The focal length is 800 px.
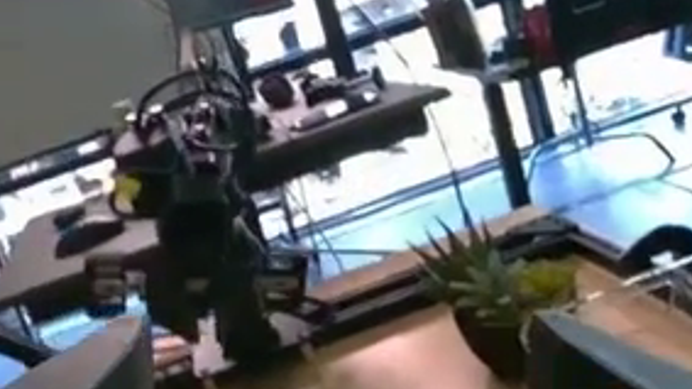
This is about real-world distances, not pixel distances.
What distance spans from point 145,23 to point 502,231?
7.969ft

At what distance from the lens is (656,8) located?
8.422 feet

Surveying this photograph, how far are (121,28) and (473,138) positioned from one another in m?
1.672

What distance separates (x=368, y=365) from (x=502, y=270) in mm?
189

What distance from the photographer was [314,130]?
1242mm

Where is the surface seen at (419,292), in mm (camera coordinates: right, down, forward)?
(77, 106, 864)

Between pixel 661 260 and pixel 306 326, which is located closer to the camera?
pixel 661 260

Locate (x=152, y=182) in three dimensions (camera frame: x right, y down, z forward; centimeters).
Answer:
(-16.7, -1.0, 67.0)

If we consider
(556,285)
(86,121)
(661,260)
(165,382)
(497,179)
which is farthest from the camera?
(497,179)

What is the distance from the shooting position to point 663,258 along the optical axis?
771 mm

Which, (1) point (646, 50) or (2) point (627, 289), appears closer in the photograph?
(2) point (627, 289)

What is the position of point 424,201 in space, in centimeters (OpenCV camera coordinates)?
(36.3, 3.7, 381.3)

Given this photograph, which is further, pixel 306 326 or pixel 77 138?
pixel 77 138

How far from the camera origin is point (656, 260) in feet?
2.525

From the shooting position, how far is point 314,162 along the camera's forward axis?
123.9cm

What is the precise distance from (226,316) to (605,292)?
0.376m

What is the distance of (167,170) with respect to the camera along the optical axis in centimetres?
66.7

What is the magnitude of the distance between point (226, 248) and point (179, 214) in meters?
0.050

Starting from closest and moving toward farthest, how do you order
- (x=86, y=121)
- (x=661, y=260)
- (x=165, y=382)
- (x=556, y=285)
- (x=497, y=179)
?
(x=556, y=285)
(x=661, y=260)
(x=165, y=382)
(x=86, y=121)
(x=497, y=179)

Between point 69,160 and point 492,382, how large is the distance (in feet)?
9.681

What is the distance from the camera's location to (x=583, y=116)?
375.7 cm

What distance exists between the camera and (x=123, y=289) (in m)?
0.623

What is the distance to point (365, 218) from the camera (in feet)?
12.470
